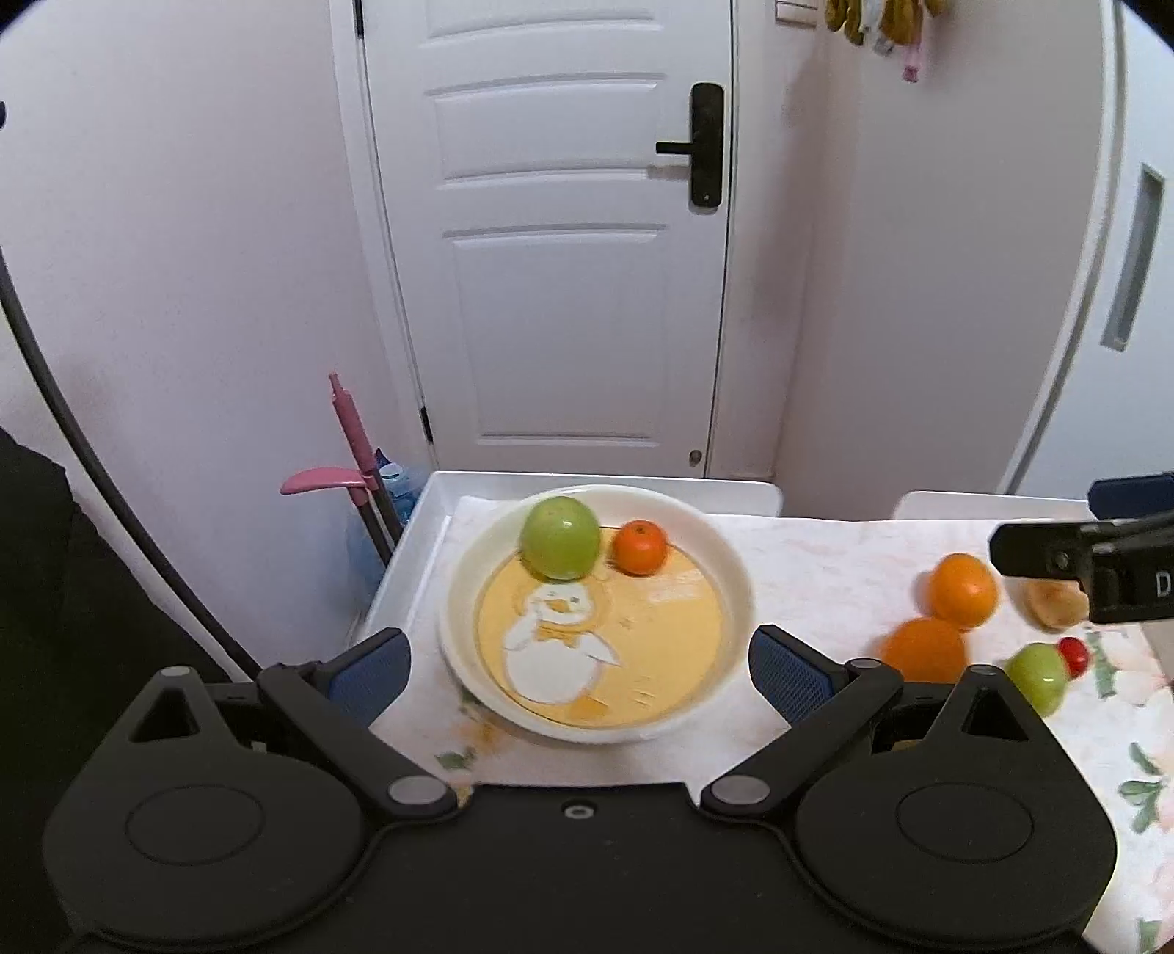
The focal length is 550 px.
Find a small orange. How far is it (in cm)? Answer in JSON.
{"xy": [640, 547], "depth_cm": 36.9}
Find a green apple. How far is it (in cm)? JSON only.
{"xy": [560, 536], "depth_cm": 35.3}
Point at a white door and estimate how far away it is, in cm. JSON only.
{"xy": [558, 257], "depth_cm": 112.3}
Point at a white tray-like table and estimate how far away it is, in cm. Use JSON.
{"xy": [440, 514], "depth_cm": 41.9}
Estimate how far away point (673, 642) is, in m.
0.340
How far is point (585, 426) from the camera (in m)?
1.425
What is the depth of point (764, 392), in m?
1.305
